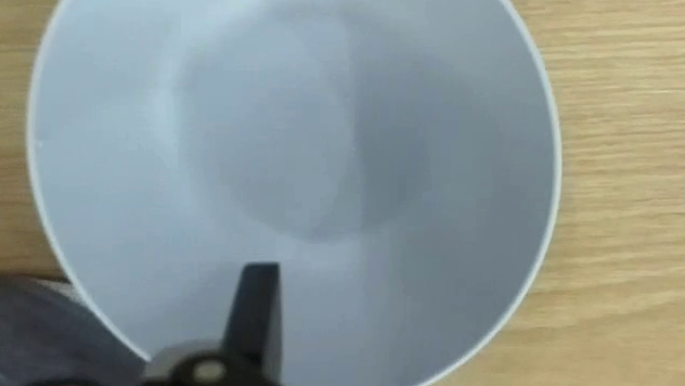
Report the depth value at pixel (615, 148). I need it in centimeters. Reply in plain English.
From the look of it, pixel (615, 148) is 30.0 centimeters from the camera.
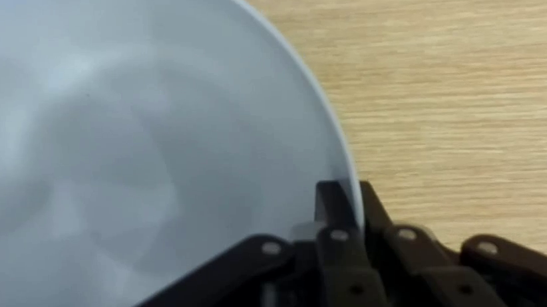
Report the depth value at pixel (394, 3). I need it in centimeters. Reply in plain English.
From the look of it, pixel (394, 3) is 20.1 centimeters from the camera.
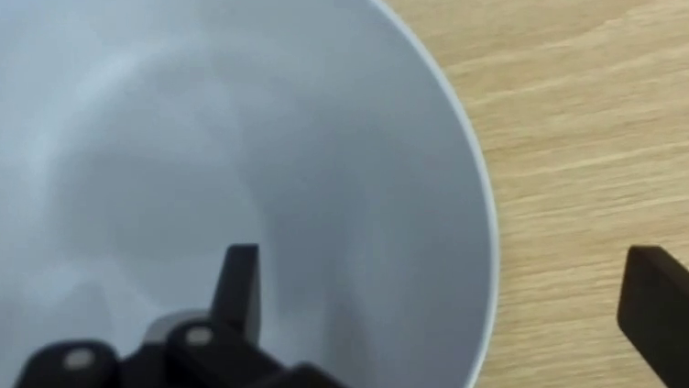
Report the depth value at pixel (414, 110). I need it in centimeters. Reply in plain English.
From the look of it, pixel (414, 110) is 18.3 centimeters from the camera.
